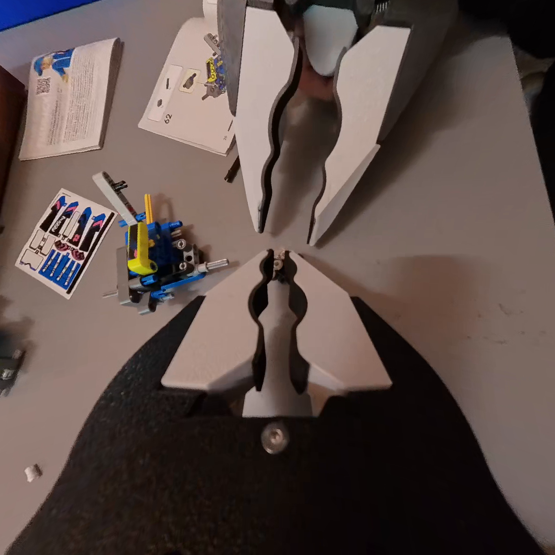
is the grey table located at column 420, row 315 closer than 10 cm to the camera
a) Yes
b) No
b
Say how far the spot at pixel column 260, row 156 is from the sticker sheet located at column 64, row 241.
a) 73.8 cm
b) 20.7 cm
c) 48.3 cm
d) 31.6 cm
b
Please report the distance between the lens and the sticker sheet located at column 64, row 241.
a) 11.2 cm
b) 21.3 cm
b
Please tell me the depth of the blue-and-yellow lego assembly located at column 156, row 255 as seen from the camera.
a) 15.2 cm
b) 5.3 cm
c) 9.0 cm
a
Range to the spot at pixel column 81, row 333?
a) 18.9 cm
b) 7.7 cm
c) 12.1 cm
a
